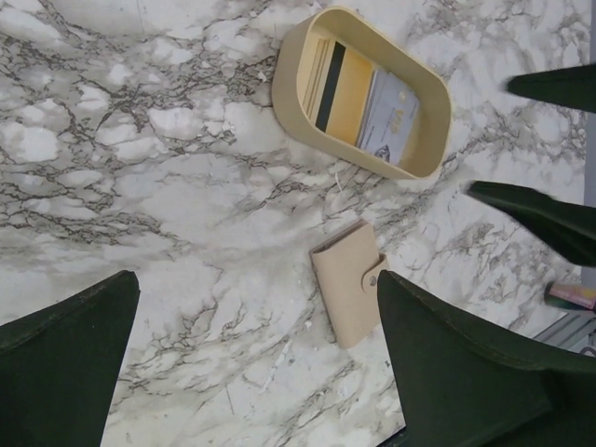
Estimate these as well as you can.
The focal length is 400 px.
What lateral correction lines the TCP up with the card holder near (349, 282)? I need it in mm. Maybe 77 mm right.
How far off is the card holder near (349, 282) from whoever took this picture? I need it in mm. The card holder near (349, 282) sits about 376 mm away.
